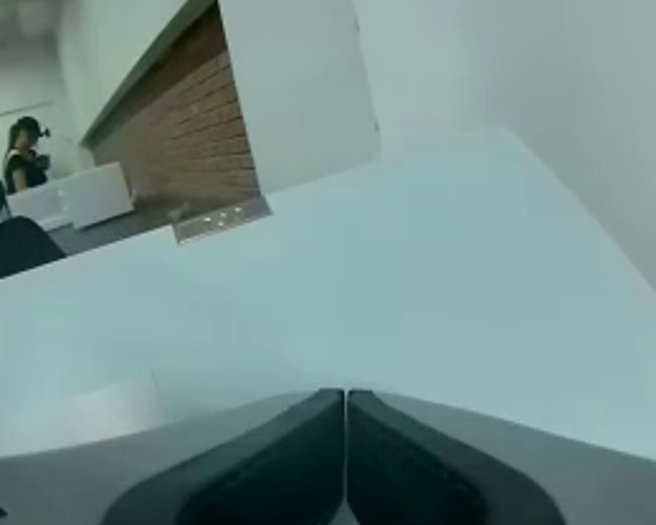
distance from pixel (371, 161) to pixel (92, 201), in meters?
1.60 m
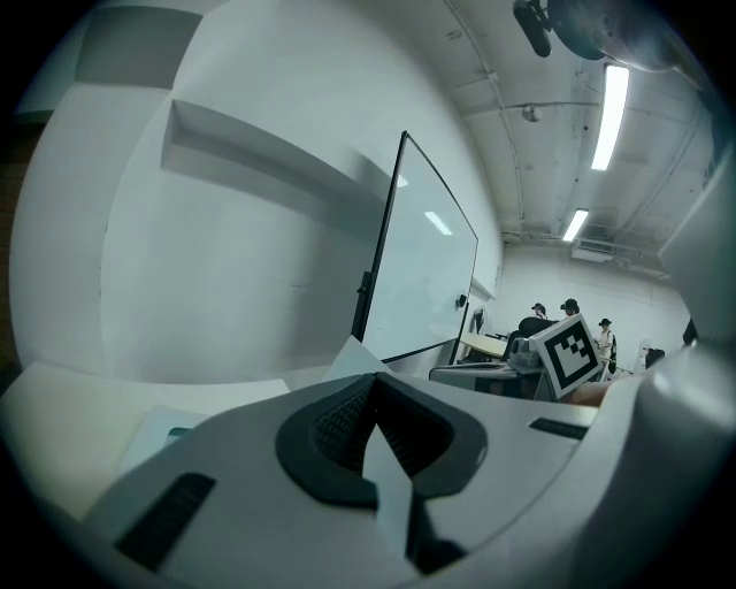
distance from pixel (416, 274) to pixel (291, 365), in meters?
0.67 m
